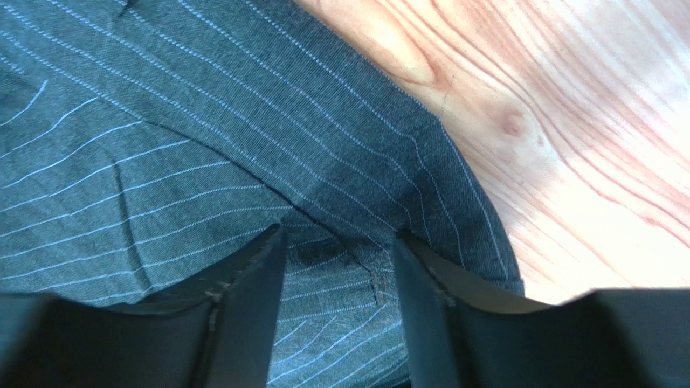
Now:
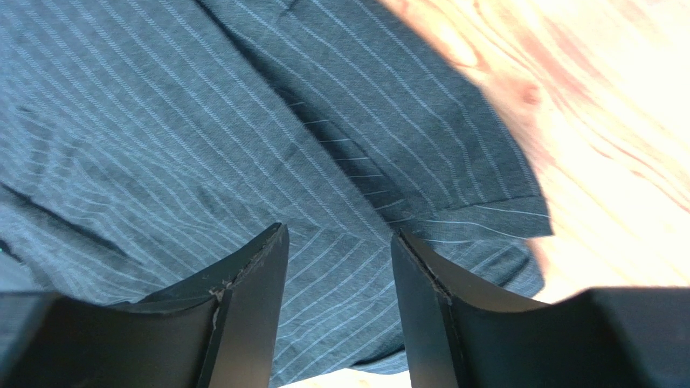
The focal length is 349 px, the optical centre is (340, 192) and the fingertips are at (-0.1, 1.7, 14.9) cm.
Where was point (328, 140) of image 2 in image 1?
[237, 189]
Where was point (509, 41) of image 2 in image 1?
[480, 48]
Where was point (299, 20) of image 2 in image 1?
[150, 23]
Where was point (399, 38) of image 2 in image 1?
[310, 48]
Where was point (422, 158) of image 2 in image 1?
[364, 206]
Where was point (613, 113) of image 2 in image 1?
[626, 148]
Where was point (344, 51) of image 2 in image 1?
[231, 68]
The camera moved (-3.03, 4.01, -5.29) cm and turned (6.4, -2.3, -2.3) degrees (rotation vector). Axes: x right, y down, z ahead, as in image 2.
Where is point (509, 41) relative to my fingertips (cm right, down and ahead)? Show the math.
In image 1: (480, 48)
Lens distortion: small
With the camera's turn undone = (480, 48) rotated by (-6.4, 2.3, 2.3) degrees = (496, 96)
Parallax in y = 96 - 41 = 55 px
Pixels from centre = 96 - 192 = -96 px
Depth = (focal length * move down - pixels from centre * move ahead) / parallax = (349 * 4.01 - (-96) * (-5.29)) / 55 = (1399.49 - 507.84) / 55 = 891.65 / 55 = 16.2 cm
Right of the camera ~ 8.0 cm
Down from the camera ~ -7.1 cm
Offset = (right, down, depth) - fingertips = (8.0, -7.1, 16.2) - (-0.1, 1.7, 14.9) = (8.1, -8.8, 1.3) cm
Between the fingers? no
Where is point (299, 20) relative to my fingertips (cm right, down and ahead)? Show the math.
In image 1: (150, 23)
Lens distortion: small
With the camera's turn undone = (150, 23) rotated by (-6.4, 2.3, 2.3) degrees = (182, 65)
Parallax in x = 182 - 299 = -117 px
Pixels from centre = 182 - 340 = -158 px
Depth = (focal length * move right - pixels from centre * move ahead) / parallax = (349 * (-3.03) - (-158) * (-5.29)) / (-117) = (-1057.47 - 835.82) / (-117) = -1893.29 / (-117) = 16.2 cm
Right of the camera = (x - centre x) * depth / focal length = (299 - 340) * 16.2 / 349 = -1.9 cm
Down from the camera = (y - centre y) * depth / focal length = (20 - 192) * 16.2 / 349 = -8.0 cm
Offset = (right, down, depth) - fingertips = (-1.9, -8.0, 16.2) - (-0.1, 1.7, 14.9) = (-1.8, -9.7, 1.3) cm
Between the fingers? no
